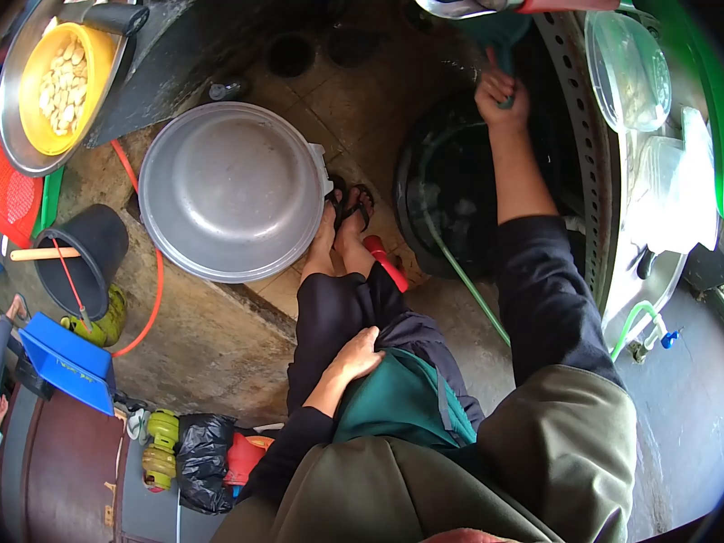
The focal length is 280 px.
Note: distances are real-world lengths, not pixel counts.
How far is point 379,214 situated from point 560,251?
0.746 metres

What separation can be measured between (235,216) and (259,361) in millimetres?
673

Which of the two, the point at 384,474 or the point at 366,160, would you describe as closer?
the point at 384,474

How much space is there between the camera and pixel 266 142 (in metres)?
0.685

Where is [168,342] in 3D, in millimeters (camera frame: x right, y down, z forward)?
(-844, 309, 974)

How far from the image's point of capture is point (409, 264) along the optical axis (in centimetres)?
106.4

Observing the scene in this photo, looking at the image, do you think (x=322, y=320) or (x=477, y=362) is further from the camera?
(x=477, y=362)

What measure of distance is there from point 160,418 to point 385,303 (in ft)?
5.552

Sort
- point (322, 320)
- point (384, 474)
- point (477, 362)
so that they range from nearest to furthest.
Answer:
point (384, 474) < point (322, 320) < point (477, 362)

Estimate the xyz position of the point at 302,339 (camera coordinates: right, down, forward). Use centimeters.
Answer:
(-12.3, 14.0, 55.9)

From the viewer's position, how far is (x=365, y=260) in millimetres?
763

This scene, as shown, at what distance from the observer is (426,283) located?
1.078 meters

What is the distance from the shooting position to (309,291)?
0.615 meters

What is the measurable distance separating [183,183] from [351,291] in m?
0.592

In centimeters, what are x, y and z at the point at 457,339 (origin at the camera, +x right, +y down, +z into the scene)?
(31.8, 22.3, 86.6)

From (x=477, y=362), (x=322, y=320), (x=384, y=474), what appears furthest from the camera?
(x=477, y=362)

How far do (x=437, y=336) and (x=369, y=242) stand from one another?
50.0cm

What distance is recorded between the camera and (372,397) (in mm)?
402

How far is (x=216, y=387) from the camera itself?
1222 millimetres

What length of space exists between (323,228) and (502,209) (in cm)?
58.0

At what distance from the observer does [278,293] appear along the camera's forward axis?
1055mm

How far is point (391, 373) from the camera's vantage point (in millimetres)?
425
